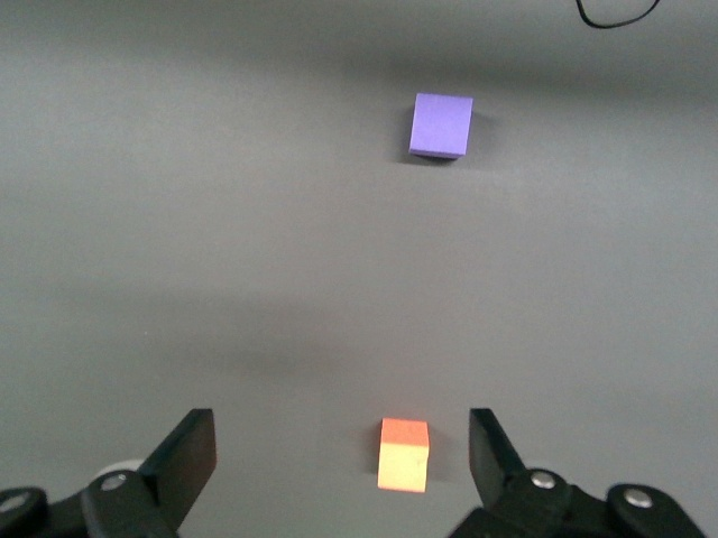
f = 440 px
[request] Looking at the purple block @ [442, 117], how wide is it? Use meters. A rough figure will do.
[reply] It's about 0.06 m across.
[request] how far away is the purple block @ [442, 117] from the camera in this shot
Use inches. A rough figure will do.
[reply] Estimated at 18 in.
